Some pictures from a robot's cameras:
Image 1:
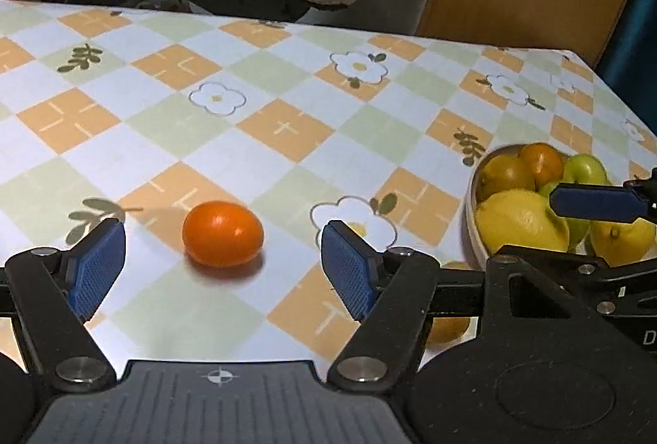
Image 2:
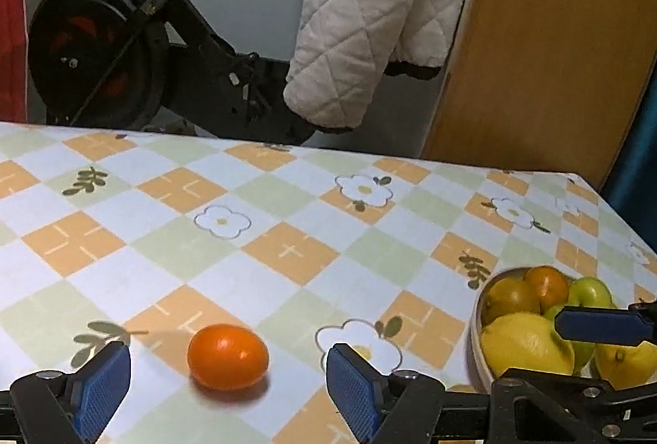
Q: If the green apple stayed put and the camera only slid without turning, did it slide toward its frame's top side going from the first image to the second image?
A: yes
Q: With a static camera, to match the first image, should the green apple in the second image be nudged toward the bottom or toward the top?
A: toward the top
